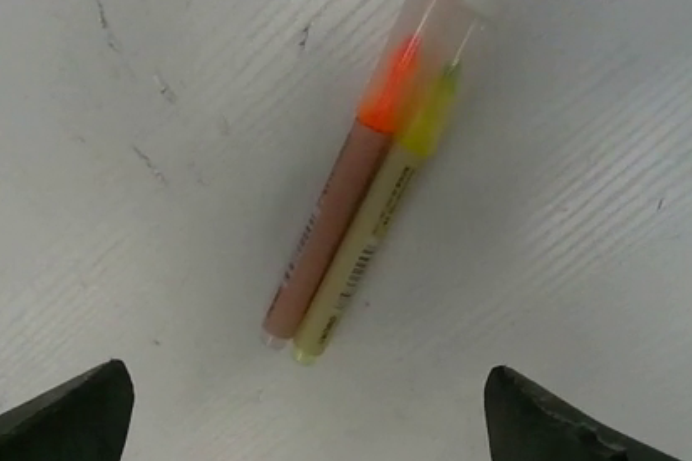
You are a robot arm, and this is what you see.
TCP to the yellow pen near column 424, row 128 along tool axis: 0.074 m
